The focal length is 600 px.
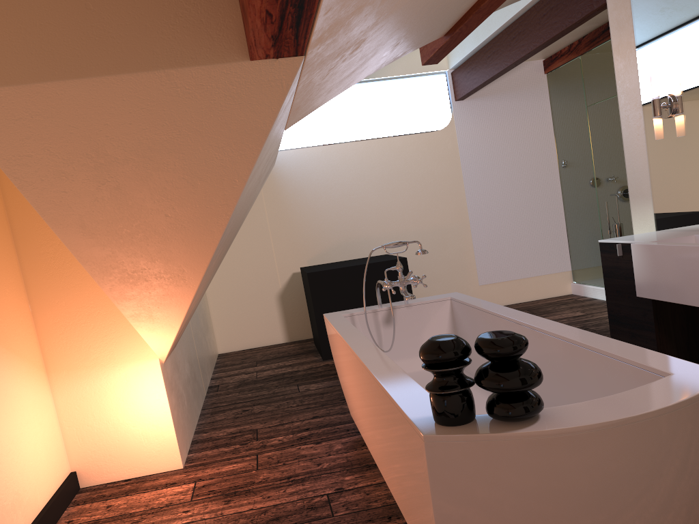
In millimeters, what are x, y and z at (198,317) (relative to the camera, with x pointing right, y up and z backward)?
(-1265, -263, -5061)

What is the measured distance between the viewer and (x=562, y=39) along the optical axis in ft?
18.6

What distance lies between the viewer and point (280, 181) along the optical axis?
239 inches

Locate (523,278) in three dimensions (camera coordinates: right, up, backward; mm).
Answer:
(1878, 88, -6540)

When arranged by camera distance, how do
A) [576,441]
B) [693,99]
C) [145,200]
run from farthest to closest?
1. [693,99]
2. [145,200]
3. [576,441]

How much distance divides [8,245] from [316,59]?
2042 millimetres

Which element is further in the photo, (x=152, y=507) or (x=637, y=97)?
(x=637, y=97)

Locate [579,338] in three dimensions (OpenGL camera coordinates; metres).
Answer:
(0.78, -0.18, -2.07)

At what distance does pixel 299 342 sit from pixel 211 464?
118 inches

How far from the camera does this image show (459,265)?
253 inches

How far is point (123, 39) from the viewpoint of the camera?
4.43ft

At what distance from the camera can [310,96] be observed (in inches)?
82.7

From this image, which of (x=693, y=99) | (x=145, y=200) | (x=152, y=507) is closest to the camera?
(x=145, y=200)

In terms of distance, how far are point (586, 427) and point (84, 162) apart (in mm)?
1395

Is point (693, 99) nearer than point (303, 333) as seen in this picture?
Yes

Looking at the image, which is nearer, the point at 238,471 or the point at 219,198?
the point at 219,198

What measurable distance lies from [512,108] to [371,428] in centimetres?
497

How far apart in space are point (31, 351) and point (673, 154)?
341 cm

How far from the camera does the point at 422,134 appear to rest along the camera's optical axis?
6249 millimetres

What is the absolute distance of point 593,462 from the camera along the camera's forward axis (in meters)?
1.35

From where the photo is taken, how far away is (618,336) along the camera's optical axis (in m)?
3.39

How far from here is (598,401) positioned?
1444 mm

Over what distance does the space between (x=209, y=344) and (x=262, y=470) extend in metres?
2.62
